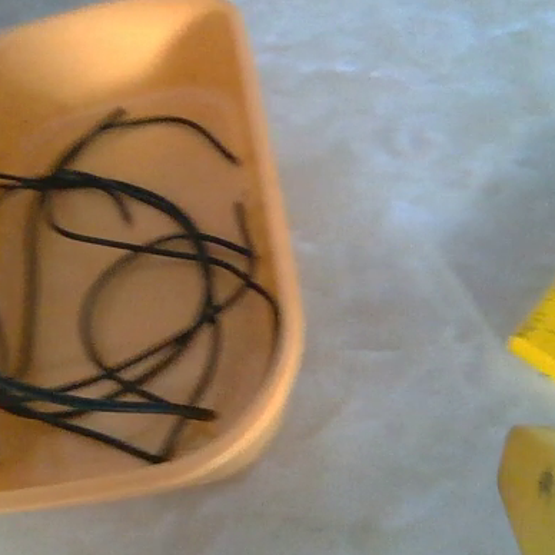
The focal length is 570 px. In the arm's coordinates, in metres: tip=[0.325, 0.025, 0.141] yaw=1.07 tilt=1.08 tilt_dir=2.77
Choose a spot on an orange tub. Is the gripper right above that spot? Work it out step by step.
Orange tub: at (263, 180)
Spot straight below the gripper: (312, 550)
Error right in the image: about 0.001 m
Error up in the image: about 0.112 m
Image right, in the arm's axes = (cos(yaw), sin(yaw)) = (cos(1.07), sin(1.07)) = (0.480, 0.877)
Image up, in the arm's axes = (-sin(yaw), cos(yaw)) = (-0.877, 0.480)
Move = error right * image right + error up * image up = 0.001 * (0.480, 0.877) + 0.112 * (-0.877, 0.480) = (-0.098, 0.055) m
Goal = tip + move = (0.325, 0.025) + (-0.098, 0.055) = (0.227, 0.080) m
Distance to move = sqrt((-0.098)^2 + 0.055^2) = 0.112 m
Lined up (within 0.02 m)? 0.112 >= 0.02, so no
